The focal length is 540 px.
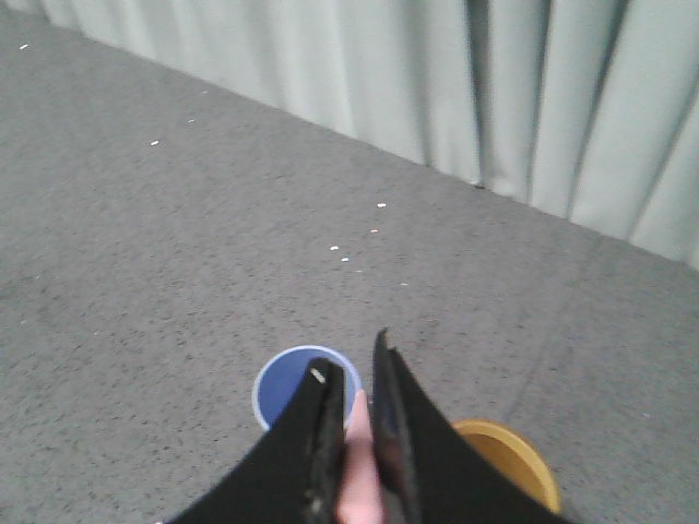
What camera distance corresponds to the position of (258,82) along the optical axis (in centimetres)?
82.6

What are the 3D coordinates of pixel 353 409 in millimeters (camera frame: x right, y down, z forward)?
(1, 27, 89)

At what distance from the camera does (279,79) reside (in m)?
0.79

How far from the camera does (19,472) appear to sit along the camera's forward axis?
1.511 feet

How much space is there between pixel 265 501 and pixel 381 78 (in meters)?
0.67

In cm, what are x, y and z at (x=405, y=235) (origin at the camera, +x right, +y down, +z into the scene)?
(7.2, -1.7, 65.1)

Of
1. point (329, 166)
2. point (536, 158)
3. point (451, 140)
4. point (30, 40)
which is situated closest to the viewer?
point (536, 158)

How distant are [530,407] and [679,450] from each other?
0.415ft

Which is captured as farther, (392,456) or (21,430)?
(21,430)

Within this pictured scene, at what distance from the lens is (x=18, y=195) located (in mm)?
706

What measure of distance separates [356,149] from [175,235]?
28.1 cm

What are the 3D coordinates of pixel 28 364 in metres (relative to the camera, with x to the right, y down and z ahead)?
(-0.311, 0.113, 0.533)

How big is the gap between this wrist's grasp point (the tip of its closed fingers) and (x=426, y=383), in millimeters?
415

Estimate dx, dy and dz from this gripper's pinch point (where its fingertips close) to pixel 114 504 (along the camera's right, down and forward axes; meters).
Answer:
(-0.192, 0.176, 0.326)

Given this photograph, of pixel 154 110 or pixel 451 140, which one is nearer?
pixel 451 140

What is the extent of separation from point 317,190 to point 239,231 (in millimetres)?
120

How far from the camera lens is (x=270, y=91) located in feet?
2.70

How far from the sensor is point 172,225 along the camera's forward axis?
2.187ft

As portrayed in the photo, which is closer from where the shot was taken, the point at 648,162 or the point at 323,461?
the point at 323,461

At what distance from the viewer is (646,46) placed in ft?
1.61

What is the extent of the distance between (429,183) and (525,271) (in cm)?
18.0

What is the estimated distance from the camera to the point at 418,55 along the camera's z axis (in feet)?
2.05

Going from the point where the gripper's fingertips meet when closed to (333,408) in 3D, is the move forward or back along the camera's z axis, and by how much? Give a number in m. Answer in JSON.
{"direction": "back", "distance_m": 0.027}

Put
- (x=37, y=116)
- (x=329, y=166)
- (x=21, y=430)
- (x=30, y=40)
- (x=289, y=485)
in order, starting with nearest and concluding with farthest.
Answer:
(x=289, y=485) < (x=21, y=430) < (x=329, y=166) < (x=37, y=116) < (x=30, y=40)

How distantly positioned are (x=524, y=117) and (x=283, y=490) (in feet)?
1.98

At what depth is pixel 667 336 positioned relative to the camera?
54.9 cm

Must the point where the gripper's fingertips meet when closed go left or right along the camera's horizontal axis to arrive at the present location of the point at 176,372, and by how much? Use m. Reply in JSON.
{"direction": "left", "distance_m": 0.168}
